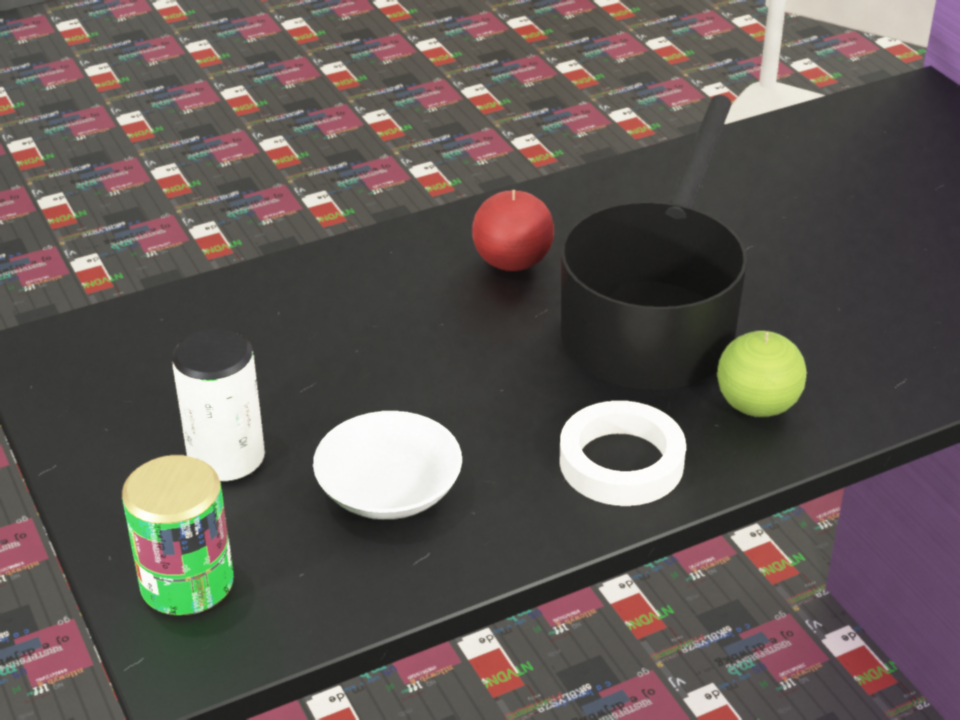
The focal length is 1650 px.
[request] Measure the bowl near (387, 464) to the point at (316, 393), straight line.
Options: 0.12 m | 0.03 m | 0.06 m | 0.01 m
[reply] 0.12 m
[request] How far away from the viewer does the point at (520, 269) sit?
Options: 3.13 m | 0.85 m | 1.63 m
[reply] 1.63 m
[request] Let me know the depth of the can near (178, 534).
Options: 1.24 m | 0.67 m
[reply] 1.24 m
